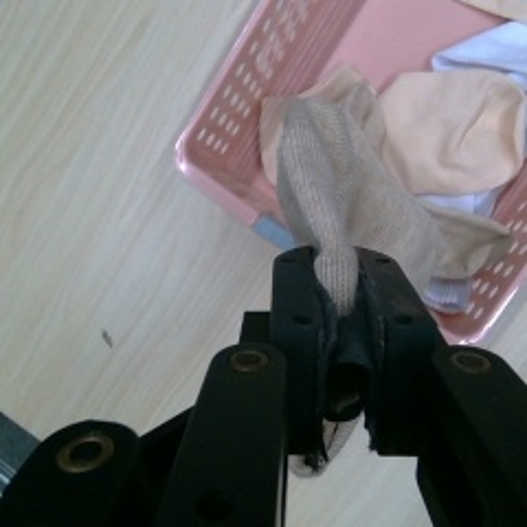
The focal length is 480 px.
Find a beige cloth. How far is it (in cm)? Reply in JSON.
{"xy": [453, 113], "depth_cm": 31.1}
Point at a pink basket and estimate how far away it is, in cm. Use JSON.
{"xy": [304, 36], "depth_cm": 34.0}
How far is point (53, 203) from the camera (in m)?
0.385
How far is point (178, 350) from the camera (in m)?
0.381
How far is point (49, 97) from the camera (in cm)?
37.8
